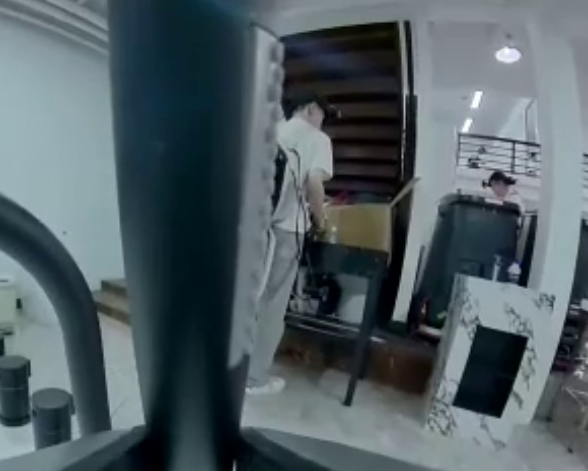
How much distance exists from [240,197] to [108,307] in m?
3.121

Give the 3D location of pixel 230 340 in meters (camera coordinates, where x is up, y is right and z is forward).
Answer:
(-0.026, -0.015, 0.072)

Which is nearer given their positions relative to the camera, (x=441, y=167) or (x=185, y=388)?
(x=185, y=388)

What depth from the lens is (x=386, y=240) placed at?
2462 mm

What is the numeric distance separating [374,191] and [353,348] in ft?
8.701

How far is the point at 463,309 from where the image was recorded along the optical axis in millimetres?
1749

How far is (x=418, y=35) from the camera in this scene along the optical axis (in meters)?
2.786

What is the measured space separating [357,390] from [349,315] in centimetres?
65.0

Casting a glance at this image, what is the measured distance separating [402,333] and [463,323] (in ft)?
2.617

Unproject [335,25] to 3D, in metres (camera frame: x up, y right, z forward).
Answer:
(2.013, 0.510, 2.835)

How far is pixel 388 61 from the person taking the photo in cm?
327.2

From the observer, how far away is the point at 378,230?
2.468m

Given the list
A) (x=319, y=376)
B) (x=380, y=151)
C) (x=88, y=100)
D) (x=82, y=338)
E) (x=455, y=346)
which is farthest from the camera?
(x=380, y=151)

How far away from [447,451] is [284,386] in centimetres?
105.8

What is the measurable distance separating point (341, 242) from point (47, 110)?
3.100 m

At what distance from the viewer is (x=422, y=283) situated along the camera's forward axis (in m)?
2.666

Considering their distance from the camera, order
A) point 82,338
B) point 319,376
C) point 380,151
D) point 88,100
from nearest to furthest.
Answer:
1. point 82,338
2. point 319,376
3. point 88,100
4. point 380,151

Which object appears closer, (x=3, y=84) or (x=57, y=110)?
(x=3, y=84)

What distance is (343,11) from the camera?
102.96 inches

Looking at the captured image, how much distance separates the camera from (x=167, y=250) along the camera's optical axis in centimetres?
6.4

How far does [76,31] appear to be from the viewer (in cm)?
234.0

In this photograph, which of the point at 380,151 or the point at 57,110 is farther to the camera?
the point at 380,151

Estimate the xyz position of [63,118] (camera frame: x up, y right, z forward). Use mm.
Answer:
(1335, -2313, 2546)
